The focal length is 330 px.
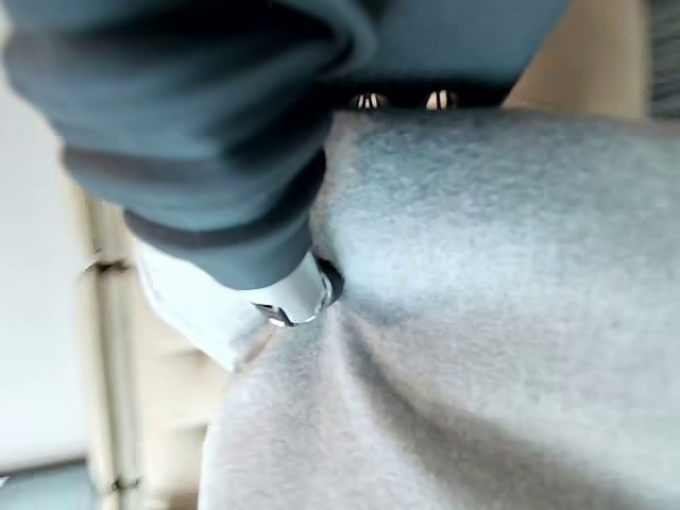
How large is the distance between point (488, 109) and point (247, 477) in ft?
0.41

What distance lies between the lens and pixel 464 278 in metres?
0.09

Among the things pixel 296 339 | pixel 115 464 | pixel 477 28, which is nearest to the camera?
pixel 477 28

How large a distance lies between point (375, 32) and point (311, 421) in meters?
0.10

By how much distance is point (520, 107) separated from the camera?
0.282 ft

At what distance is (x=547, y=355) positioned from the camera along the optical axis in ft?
0.28

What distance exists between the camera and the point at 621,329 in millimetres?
81

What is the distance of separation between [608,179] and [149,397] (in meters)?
0.91

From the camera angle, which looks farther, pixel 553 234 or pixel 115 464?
pixel 115 464

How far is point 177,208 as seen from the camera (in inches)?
2.07

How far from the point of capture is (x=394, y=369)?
100 mm

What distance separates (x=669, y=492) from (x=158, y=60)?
14.4cm

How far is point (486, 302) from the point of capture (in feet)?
0.30

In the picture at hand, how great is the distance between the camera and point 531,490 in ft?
0.28

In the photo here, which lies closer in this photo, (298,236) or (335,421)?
(298,236)

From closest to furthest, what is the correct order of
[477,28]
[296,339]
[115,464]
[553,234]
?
[477,28], [553,234], [296,339], [115,464]

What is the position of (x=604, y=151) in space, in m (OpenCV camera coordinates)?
(0.067, -0.029, 0.081)

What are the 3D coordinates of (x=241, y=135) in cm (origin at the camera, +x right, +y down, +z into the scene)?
(-1.2, -1.9, 4.7)

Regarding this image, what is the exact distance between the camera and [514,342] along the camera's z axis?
0.291 ft

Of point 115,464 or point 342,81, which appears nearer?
point 342,81

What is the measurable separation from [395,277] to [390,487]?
0.06 metres

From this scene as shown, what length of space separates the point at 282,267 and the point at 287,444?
0.204 ft

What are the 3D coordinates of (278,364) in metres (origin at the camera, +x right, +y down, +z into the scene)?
(-0.015, 0.031, 0.110)
